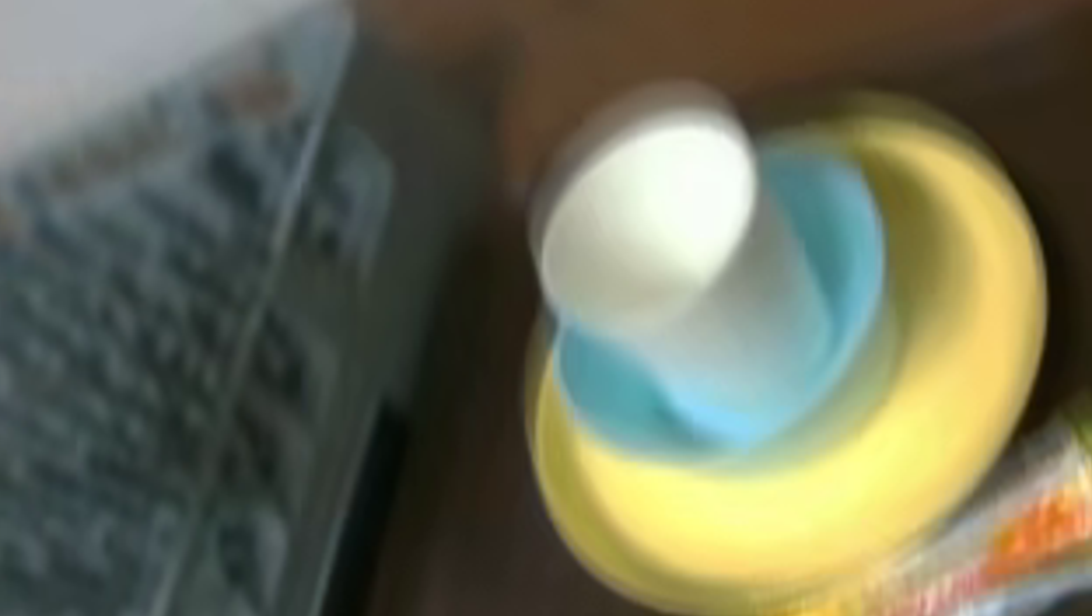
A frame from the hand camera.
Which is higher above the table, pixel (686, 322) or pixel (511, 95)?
Pixel (686, 322) is higher.
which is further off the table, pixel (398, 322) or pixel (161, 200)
Pixel (161, 200) is higher.
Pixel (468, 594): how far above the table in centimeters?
It's 0.0 cm up.
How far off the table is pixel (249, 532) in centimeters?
Its height is 6.7 cm.
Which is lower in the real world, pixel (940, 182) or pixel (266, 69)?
It's pixel (940, 182).
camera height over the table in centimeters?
The camera is at 32.0 cm.
